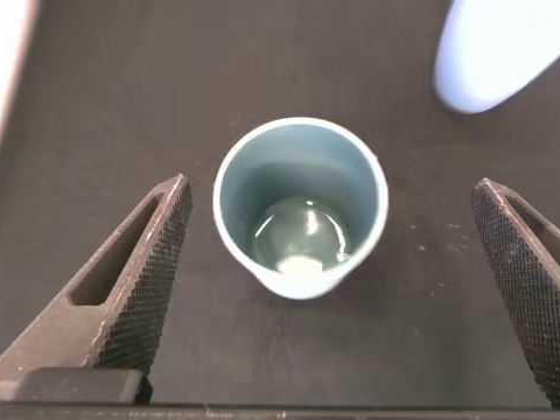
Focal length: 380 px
[request] what is distance of the surface at [529, 376] to the camera
[reply] 215 mm.
[request] i need the depth for the surface at [142, 184]
[reply] 273 mm.
[request] Need to know if the surface at [426, 268] is further from the camera than the surface at [54, 385]. Reply YES or NO.
[reply] YES.
[request] From the camera, how far is the surface at [426, 49]?
[reply] 301 mm.
[request] How far is the surface at [18, 63] from where the picture was taken?
[reply] 319 mm.
[request] the camera and the surface at [443, 250] more than 430 mm apart? Reply YES or NO.
[reply] NO.
[request] Measure the surface at [443, 250] to the surface at [529, 376], straight line.
[reply] 87 mm.
